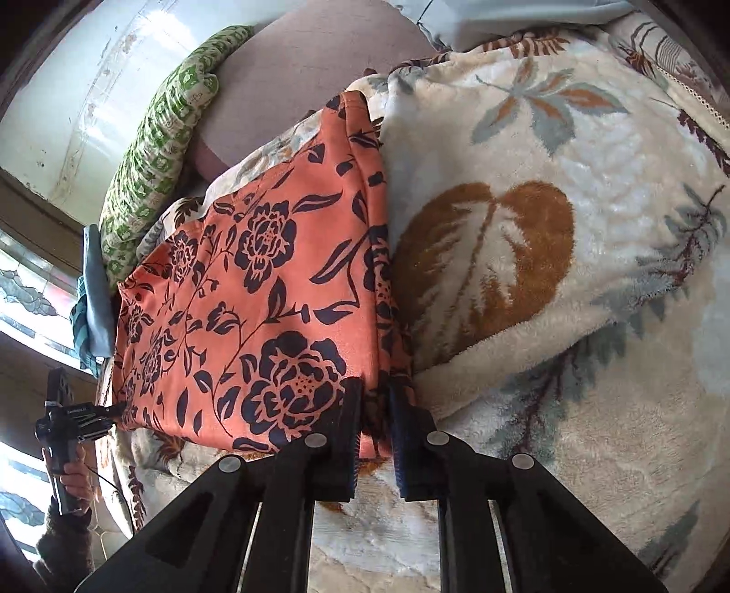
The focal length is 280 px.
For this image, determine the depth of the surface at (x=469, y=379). Maybe 11.1 centimetres.
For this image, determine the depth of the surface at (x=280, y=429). Maybe 13.3 centimetres.
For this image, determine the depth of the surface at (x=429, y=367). Maybe 13.6 centimetres.
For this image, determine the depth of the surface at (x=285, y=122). Maybe 37.6 centimetres.
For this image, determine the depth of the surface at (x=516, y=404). Maybe 10.5 centimetres.
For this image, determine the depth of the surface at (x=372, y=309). Maybe 13.0 centimetres.
